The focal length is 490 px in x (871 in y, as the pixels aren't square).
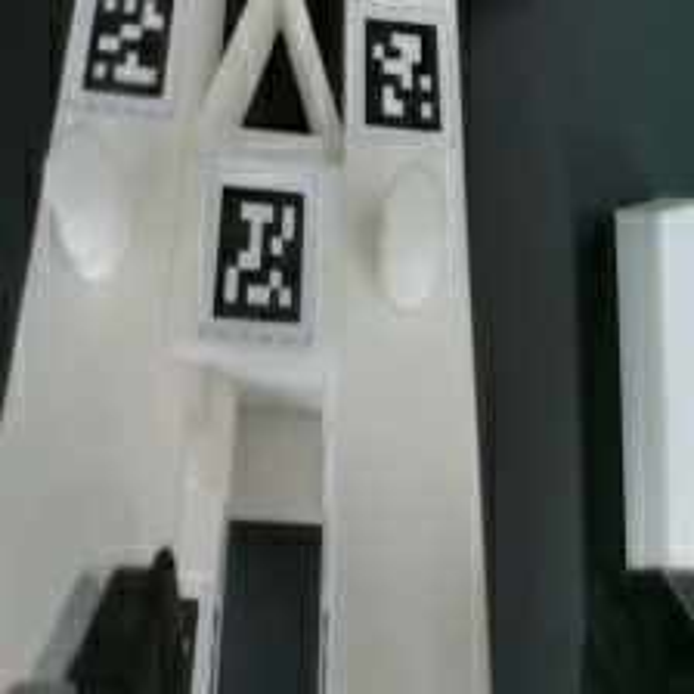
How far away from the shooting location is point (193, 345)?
11.1cm

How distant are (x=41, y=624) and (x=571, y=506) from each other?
0.206 m

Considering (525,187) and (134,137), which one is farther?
(525,187)

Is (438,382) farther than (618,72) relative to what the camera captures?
No

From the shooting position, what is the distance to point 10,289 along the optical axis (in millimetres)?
199

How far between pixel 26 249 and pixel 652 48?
26.3 cm

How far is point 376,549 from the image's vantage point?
10.0 cm

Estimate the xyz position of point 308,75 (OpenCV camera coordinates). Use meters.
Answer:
(-0.013, -0.044, 0.143)

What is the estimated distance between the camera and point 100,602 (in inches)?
2.83

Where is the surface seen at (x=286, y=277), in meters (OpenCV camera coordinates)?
(-0.015, -0.009, 0.115)

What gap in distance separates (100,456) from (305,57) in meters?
0.086

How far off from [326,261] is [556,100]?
13.6 centimetres

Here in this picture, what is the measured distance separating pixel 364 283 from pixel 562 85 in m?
0.134

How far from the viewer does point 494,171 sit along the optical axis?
0.679 ft

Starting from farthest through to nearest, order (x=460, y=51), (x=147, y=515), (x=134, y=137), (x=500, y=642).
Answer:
(x=500, y=642)
(x=460, y=51)
(x=134, y=137)
(x=147, y=515)

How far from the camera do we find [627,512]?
0.222 metres

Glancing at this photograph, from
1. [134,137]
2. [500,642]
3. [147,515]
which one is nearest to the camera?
[147,515]

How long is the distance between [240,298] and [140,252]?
0.078ft

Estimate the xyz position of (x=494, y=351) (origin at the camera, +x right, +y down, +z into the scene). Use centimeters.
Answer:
(6.2, 0.3, 21.4)

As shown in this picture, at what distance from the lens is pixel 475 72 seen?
20.3 cm

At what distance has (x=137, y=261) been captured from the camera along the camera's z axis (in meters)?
0.113

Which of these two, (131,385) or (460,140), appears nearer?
(131,385)

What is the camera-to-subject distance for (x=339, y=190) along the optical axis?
12.2 centimetres
